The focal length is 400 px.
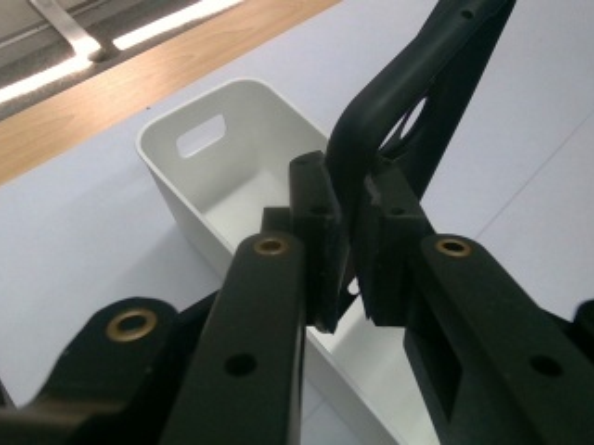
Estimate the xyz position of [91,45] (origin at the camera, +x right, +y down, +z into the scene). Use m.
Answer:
(-0.739, -0.641, 1.474)

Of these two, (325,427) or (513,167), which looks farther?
(513,167)

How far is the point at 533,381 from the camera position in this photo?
0.05m

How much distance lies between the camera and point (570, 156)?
0.37m

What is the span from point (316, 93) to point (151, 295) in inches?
9.73

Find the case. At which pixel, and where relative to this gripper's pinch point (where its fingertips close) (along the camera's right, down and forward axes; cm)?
(401, 102), offset (1.7, -2.5, -1.0)

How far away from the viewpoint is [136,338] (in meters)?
0.06

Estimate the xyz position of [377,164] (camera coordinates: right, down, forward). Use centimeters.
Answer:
(2.2, -1.6, 10.9)

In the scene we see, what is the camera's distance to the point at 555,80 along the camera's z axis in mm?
423

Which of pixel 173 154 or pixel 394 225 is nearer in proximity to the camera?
pixel 394 225

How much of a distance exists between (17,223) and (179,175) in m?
0.14

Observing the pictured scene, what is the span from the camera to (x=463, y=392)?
62 mm

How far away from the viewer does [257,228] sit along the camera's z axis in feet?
1.05

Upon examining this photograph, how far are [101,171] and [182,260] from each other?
117 millimetres

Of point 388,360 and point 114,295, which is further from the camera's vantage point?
point 114,295

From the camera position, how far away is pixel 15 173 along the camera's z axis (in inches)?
14.85

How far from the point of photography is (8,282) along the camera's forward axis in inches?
11.65

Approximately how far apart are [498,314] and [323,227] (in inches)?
1.50
